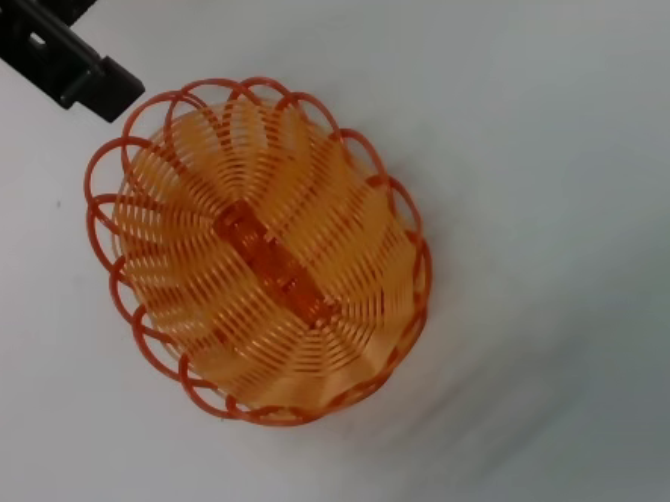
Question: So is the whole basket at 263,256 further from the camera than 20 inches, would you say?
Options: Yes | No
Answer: No

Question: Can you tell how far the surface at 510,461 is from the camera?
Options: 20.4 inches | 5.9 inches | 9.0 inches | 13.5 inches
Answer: 13.5 inches

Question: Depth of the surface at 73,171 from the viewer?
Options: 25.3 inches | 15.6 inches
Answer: 15.6 inches

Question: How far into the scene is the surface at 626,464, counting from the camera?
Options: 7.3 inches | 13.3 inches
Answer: 13.3 inches

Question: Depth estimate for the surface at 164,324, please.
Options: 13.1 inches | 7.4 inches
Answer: 13.1 inches

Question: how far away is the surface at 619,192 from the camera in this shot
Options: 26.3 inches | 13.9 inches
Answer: 13.9 inches

